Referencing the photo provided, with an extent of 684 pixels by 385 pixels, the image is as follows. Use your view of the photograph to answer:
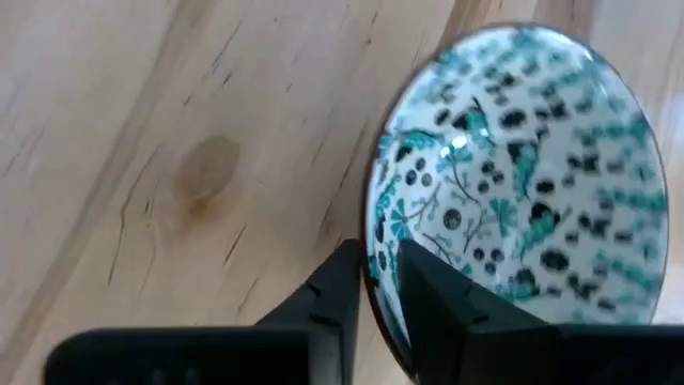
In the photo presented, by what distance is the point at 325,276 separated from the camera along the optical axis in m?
0.08

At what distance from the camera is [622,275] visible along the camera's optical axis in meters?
0.12

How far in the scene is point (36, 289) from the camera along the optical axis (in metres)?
0.10

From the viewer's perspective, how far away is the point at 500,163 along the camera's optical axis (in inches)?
5.23

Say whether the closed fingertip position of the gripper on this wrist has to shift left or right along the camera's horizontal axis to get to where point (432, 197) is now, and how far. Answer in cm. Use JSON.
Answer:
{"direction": "right", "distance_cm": 2.0}

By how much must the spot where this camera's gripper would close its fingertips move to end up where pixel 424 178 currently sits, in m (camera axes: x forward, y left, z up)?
(0.014, -0.017, 0.024)

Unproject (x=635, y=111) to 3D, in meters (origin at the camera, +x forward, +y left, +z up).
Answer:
(0.117, -0.098, 0.028)

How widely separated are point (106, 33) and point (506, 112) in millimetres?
137

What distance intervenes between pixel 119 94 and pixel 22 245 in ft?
0.17

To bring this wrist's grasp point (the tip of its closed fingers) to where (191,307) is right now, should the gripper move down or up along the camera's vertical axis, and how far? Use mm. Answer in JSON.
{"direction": "down", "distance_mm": 20}

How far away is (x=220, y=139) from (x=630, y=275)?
148 mm

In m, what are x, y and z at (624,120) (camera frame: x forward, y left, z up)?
(0.119, -0.096, 0.025)

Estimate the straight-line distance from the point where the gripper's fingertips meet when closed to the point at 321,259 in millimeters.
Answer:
33

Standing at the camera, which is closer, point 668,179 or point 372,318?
point 372,318

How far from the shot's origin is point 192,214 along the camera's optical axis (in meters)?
0.12

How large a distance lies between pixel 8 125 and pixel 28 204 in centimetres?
2.4

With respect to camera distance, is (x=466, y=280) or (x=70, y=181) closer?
(x=466, y=280)

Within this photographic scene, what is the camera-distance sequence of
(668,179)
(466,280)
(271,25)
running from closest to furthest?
1. (466,280)
2. (271,25)
3. (668,179)

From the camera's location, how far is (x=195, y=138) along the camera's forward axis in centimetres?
11.9

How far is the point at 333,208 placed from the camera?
0.448ft

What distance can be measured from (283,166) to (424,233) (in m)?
0.06

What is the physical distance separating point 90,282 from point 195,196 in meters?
0.04

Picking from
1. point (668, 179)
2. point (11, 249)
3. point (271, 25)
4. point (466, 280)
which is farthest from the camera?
point (668, 179)

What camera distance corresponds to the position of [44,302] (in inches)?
4.05

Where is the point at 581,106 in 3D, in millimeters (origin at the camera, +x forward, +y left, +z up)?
(120, -82, 31)

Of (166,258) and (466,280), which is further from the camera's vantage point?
(166,258)

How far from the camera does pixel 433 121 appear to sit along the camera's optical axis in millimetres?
116
